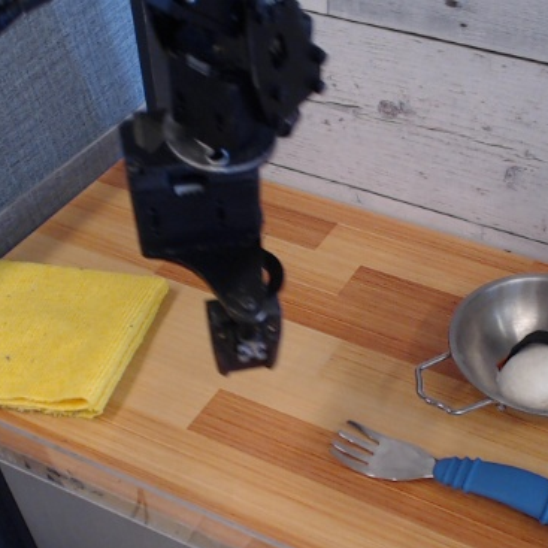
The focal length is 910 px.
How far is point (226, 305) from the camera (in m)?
0.353
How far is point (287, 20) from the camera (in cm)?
27.9
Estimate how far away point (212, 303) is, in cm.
35.3
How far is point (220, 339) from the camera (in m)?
0.358
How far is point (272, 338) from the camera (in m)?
0.367
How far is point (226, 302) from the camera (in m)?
0.338
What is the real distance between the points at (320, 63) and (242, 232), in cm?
7.2
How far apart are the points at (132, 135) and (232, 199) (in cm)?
4.1
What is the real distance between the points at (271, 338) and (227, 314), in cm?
2.4
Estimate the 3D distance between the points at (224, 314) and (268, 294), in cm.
1.9
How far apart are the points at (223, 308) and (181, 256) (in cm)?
2.5
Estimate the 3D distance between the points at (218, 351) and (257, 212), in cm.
5.9
